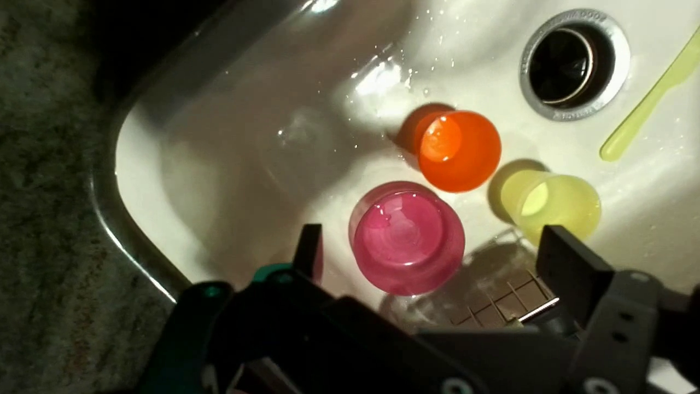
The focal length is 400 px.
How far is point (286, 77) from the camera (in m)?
0.418
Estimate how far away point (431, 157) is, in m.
0.395
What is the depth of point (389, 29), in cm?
40.6
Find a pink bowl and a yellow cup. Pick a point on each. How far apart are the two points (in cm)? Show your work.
Pink bowl: pixel (407, 240), depth ≈ 46.9 cm
Yellow cup: pixel (552, 202), depth ≈ 43.4 cm
Difference in the image plane ≈ 15.8 cm
Depth difference = 46.9 - 43.4 = 3.5 cm
Distance = √(difference in the image plane² + depth difference²) = √(15.8² + 3.5²) = 16.2 cm
